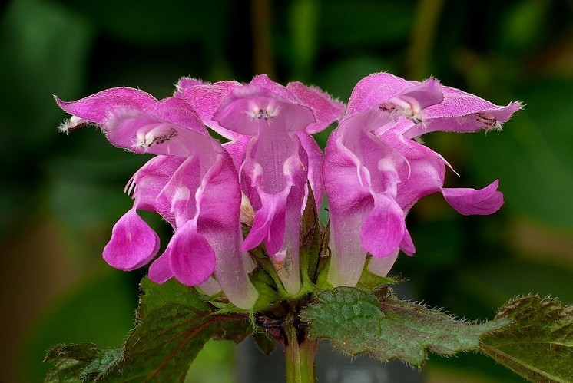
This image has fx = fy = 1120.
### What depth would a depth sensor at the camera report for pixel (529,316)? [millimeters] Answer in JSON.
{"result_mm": 108}

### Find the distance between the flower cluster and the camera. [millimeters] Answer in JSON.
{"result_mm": 106}

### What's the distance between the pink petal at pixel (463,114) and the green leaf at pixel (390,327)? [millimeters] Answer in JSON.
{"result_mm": 22}

